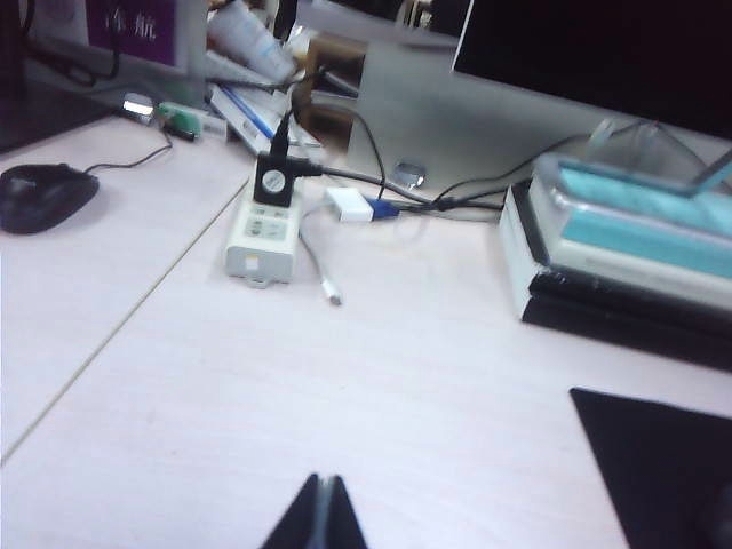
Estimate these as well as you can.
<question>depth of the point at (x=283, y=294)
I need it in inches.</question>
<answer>17.3</answer>
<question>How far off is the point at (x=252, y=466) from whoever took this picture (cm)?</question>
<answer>29.7</answer>
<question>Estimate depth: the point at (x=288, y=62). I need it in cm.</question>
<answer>76.8</answer>
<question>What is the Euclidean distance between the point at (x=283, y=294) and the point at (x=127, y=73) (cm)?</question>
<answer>42.9</answer>
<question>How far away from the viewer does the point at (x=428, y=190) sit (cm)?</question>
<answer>70.8</answer>
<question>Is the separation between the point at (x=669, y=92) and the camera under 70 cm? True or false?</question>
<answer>true</answer>
